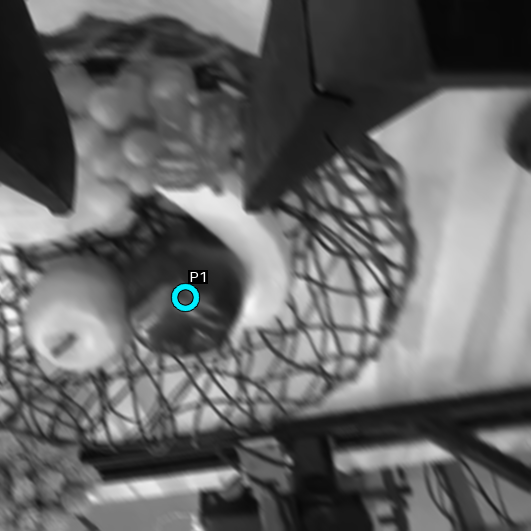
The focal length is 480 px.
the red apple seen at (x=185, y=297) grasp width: 2.9 in
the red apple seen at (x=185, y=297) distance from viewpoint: 10.9 in
